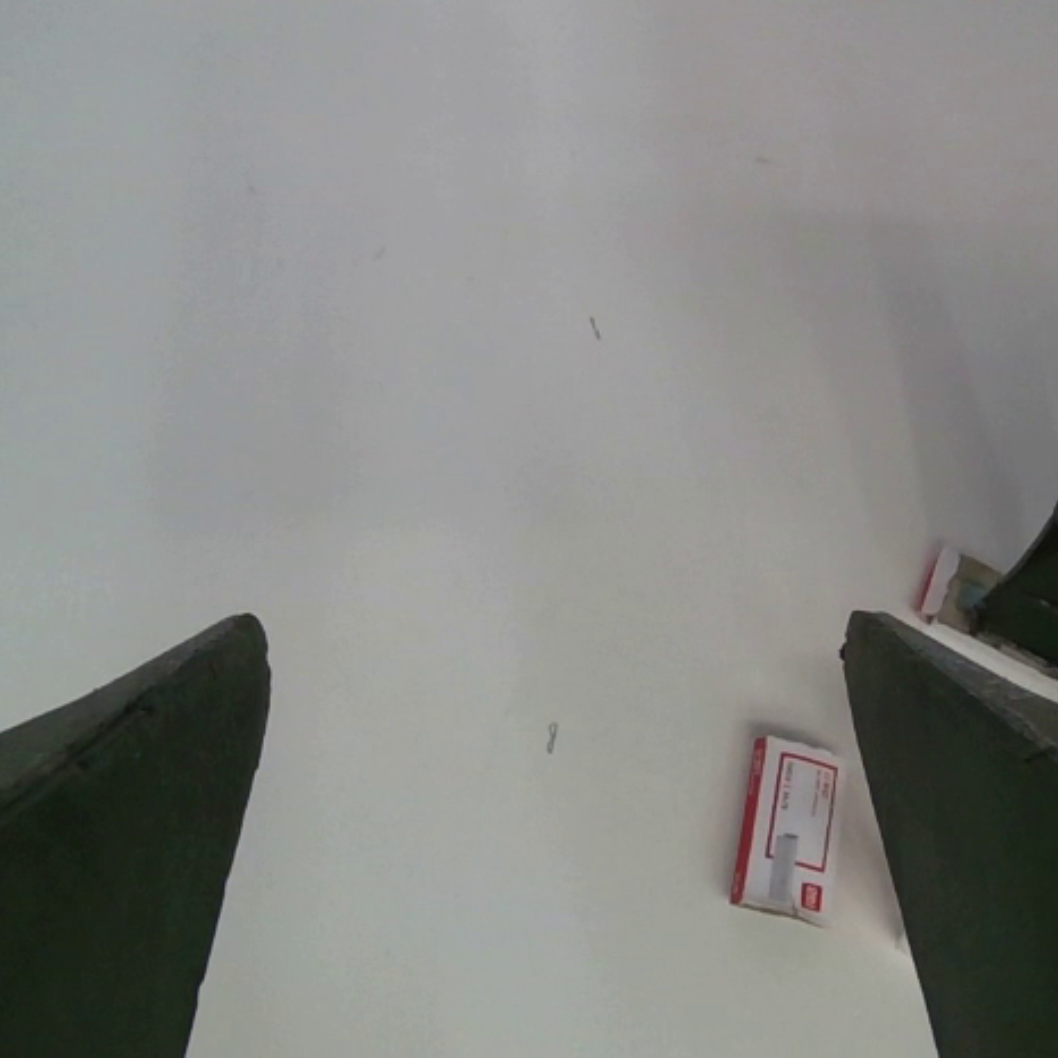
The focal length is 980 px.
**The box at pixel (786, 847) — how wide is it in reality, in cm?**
About 3.8 cm across.

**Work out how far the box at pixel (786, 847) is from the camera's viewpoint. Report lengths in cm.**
Roughly 38.7 cm from the viewpoint.

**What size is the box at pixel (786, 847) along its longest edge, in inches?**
That's around 2.5 in.

